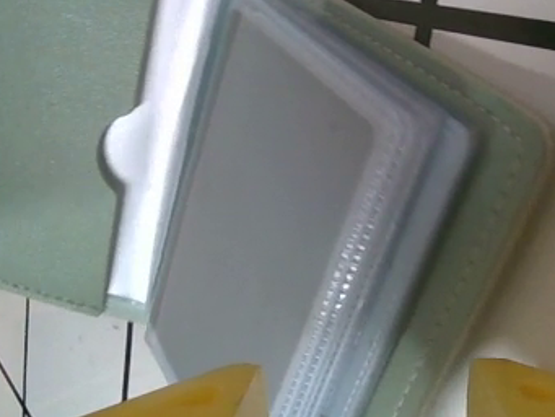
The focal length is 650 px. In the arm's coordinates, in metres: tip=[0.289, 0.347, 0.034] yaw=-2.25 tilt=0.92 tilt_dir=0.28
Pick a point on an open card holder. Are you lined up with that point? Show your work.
Open card holder: at (12, 70)
Where the gripper would land, going straight down: (407, 380)
Gap right in the image ≈ -0.087 m
Gap up in the image ≈ 0.056 m
Image right, in the arm's axes = (cos(yaw), sin(yaw)) = (cos(-2.25), sin(-2.25)) = (-0.628, -0.778)
Image up, in the arm's axes = (-sin(yaw), cos(yaw)) = (0.778, -0.628)
Move = gap right × image right + gap up × image up = -0.087 × (-0.628, -0.778) + 0.056 × (0.778, -0.628) = (0.098, 0.033) m
Target = tip + move = (0.289, 0.347) + (0.098, 0.033) = (0.387, 0.380) m
Length of the move = √(0.098² + 0.033²) = 0.103 m
Lined up (within 0.02 m)? 0.103 ≥ 0.02, so no
